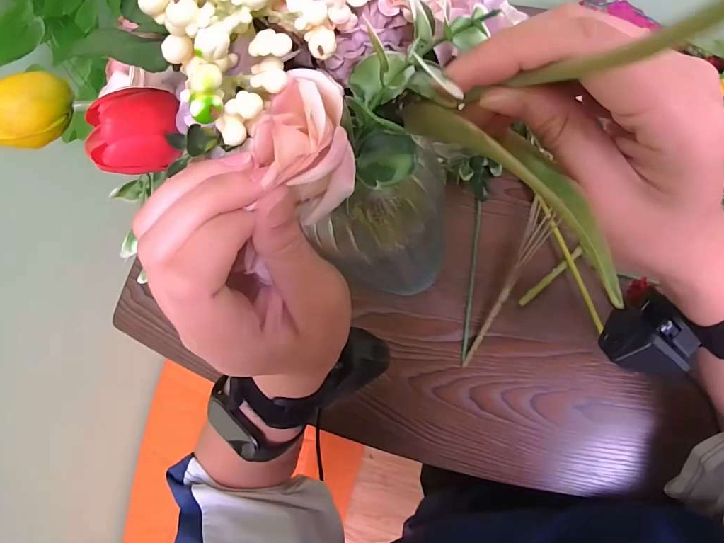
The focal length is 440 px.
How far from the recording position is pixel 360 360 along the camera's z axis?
0.267 meters

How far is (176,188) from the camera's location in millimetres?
135

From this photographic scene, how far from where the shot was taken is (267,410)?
9.55 inches

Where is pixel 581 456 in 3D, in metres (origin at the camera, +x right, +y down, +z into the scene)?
(0.181, 0.166, 0.317)

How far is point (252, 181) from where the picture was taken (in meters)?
0.136

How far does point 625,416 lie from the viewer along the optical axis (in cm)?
32.0

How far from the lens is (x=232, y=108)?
5.21 inches

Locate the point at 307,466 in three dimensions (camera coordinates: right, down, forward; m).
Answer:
(-0.110, 0.354, 0.735)

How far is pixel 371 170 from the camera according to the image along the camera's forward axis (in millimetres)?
158

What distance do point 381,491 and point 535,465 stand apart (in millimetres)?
814

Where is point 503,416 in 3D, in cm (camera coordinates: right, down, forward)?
(11.8, 12.8, 34.9)

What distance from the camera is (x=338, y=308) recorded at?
0.583ft

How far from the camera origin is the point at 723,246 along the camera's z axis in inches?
5.04
